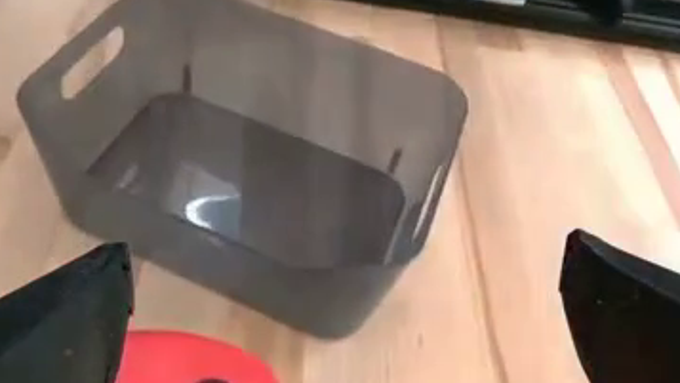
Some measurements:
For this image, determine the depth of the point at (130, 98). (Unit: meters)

0.36 meters

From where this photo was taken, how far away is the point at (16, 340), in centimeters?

7 centimeters

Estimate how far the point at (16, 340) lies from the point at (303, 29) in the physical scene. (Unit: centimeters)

29 centimeters

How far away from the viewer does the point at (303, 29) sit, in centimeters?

34 centimeters

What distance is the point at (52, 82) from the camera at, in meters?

0.28 meters

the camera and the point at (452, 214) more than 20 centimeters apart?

yep

